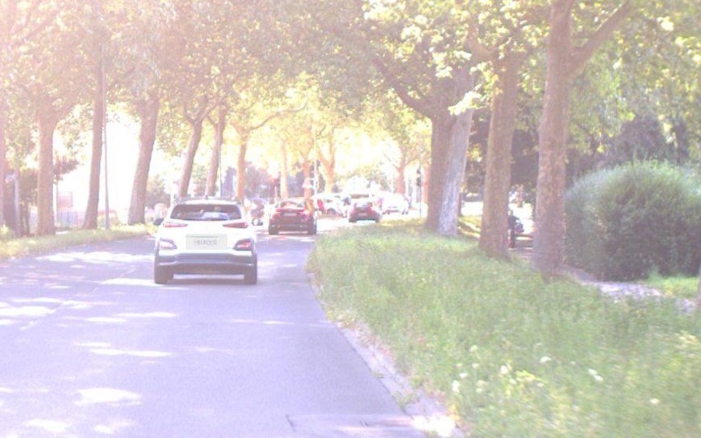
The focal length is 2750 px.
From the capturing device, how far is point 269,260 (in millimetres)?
47755

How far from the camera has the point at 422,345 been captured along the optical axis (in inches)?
990

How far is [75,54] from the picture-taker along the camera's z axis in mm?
77906

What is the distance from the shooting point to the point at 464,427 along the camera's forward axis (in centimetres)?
1877

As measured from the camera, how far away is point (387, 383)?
23171 mm

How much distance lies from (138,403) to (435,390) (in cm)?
258

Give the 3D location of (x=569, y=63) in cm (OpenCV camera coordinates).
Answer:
(433, -306, 5475)

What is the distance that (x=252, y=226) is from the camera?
156 feet

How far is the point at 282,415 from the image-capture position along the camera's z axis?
786 inches

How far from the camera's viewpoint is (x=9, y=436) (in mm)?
17823

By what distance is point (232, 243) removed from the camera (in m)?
47.4

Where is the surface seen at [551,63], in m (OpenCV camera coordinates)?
(4.02, -3.09, 55.25)

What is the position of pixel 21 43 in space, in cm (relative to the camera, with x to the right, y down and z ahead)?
(-850, -449, 7057)
